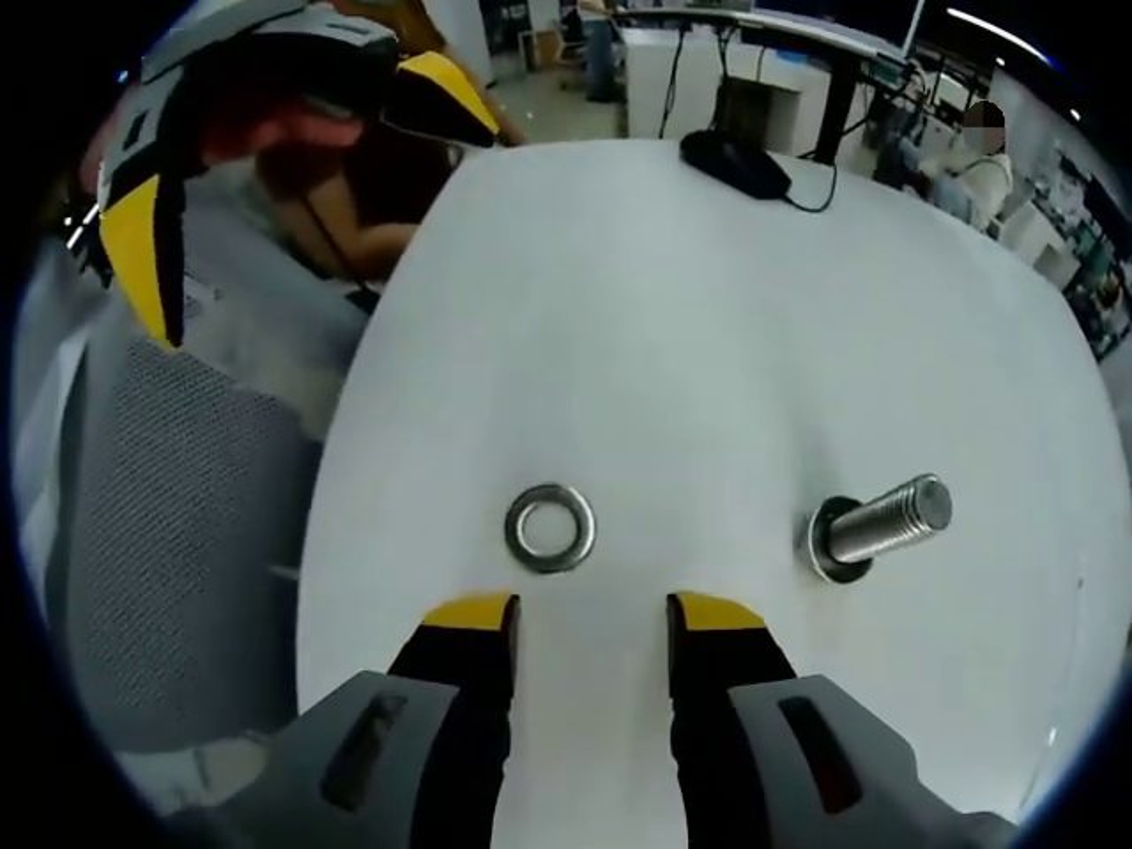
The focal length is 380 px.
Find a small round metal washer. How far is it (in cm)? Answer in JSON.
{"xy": [549, 494], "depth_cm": 15.0}
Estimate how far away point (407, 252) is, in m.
0.240
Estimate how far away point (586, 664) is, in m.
0.121
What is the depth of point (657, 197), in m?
0.242
